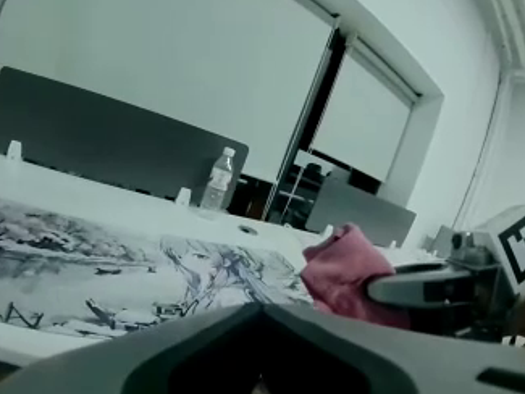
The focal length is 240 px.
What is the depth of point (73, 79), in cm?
68.4
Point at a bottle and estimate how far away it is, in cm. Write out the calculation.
Pixel: (220, 180)
Edges: (209, 210), (230, 148)
Size in pixels = √((230 − 209)² + (210 − 148)²) = 65 px
Real size ≈ 20.5 cm
Distance from the camera = focal length × real size ÷ size in pixels = 240 × 20.5 ÷ 65 = 75.7 cm
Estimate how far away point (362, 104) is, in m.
1.299
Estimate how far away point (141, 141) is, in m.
0.674
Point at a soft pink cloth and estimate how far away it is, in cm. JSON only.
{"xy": [338, 270], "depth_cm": 22.8}
